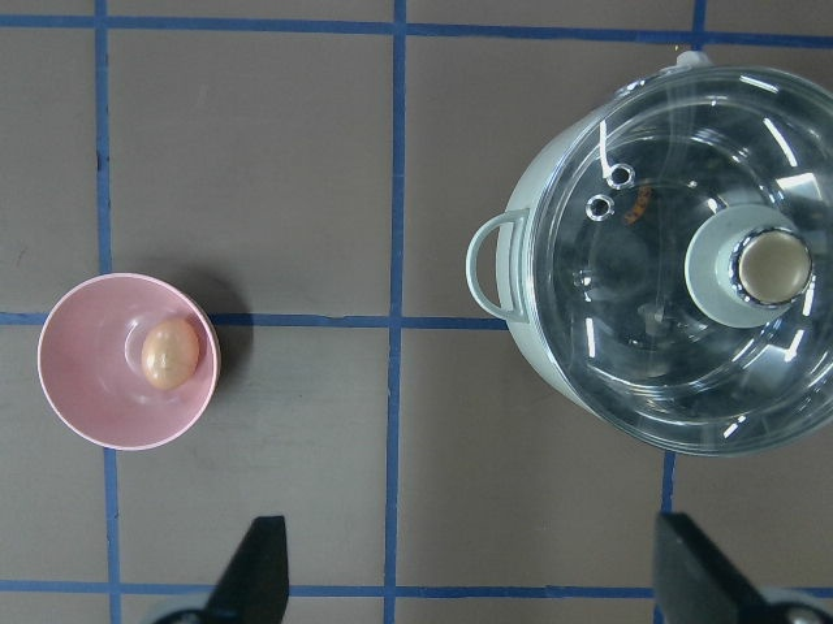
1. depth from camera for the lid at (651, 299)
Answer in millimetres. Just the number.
460
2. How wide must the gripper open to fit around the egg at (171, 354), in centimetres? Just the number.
5.4
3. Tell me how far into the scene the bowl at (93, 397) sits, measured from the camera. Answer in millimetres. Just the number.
477
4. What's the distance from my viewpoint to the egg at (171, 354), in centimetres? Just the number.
47.0
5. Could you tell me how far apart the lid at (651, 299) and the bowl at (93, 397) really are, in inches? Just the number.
17.5
